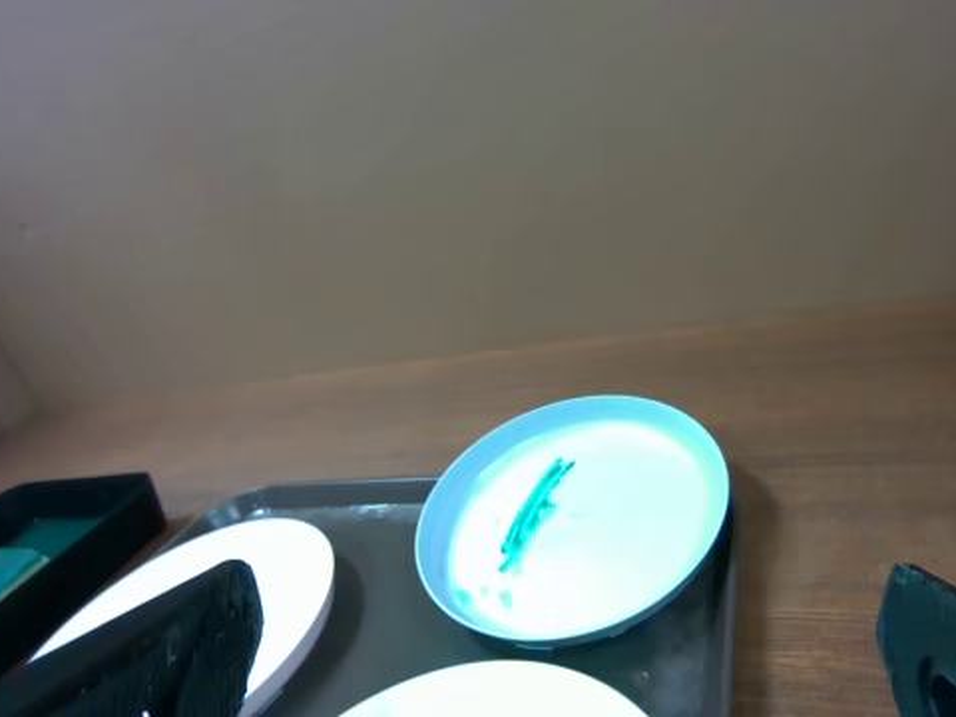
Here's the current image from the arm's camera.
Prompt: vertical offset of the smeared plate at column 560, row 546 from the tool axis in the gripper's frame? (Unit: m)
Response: down: 0.180 m

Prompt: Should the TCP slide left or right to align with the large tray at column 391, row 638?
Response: left

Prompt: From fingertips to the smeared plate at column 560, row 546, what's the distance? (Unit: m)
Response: about 0.282 m

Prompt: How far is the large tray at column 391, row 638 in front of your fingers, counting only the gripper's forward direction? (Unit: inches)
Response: about 7.2 in

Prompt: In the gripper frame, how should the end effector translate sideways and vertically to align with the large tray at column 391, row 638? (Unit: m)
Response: left: 0.098 m, down: 0.213 m

